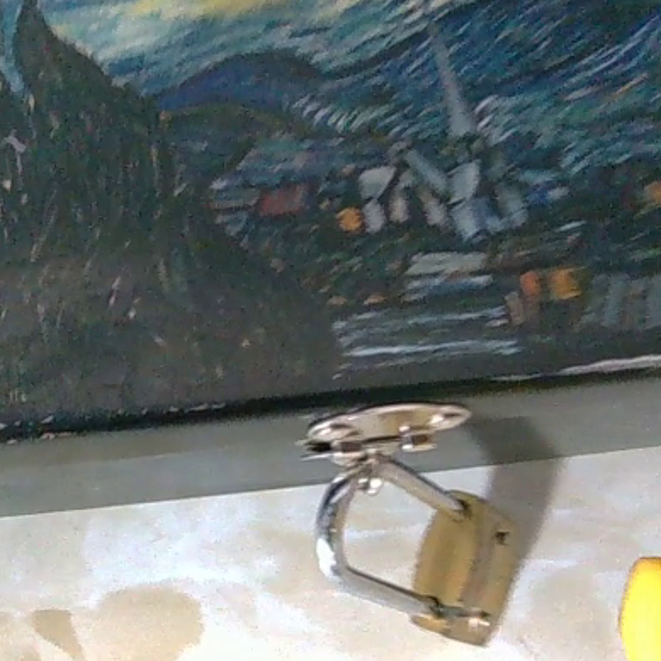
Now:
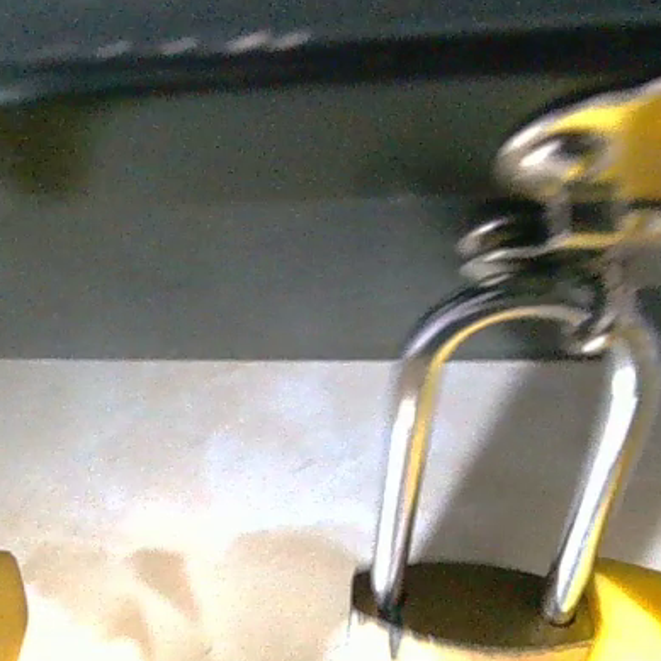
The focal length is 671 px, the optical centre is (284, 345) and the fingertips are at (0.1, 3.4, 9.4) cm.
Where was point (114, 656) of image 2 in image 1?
out of view
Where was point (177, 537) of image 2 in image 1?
[65, 599]
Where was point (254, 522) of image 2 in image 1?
[120, 583]
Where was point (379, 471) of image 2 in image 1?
[210, 538]
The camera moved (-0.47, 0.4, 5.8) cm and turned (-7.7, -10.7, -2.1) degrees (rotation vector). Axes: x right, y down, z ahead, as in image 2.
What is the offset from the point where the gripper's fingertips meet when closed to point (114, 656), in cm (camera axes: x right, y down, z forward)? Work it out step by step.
Same point in image 1: out of view, so can't triangulate
Depth by eye: about 11.2 cm
Right of the camera = (x - centre x) * depth / focal length = (114 - 284) * 11.2 / 671 = -2.8 cm
Down from the camera = (y - centre y) * depth / focal length = (656 - 345) * 11.2 / 671 = 5.2 cm
From the fingertips = (right, down, depth) - fingertips = (-2.8, 5.2, 11.2) - (0.1, 3.4, 9.4) = (-2.9, 1.8, 1.8) cm
Between the fingers? no
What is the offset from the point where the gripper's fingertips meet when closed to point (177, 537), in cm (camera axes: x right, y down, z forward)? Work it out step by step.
Same point in image 1: (65, 599)
Lens distortion: small
Corrected for the turn = (65, 599) rotated by (7.7, 10.7, 2.1) degrees = (196, 487)
Shift in y = 487 - 537 = -50 px
Pixels from centre = 487 - 345 = 142 px
Depth = (focal length * move down - pixels from centre * move ahead) / shift = (671 * 0.4 - 142 * 5.8) / (-50) = (268.4 - 823.6) / (-50) = -555.2 / (-50) = 11.1 cm
Right of the camera = (x - centre x) * depth / focal length = (177 - 284) * 11.1 / 671 = -1.8 cm
Down from the camera = (y - centre y) * depth / focal length = (537 - 345) * 11.1 / 671 = 3.2 cm
From the fingertips = (right, down, depth) - fingertips = (-1.8, 3.2, 11.1) - (0.1, 3.4, 9.4) = (-1.9, -0.2, 1.7) cm
Between the fingers? no
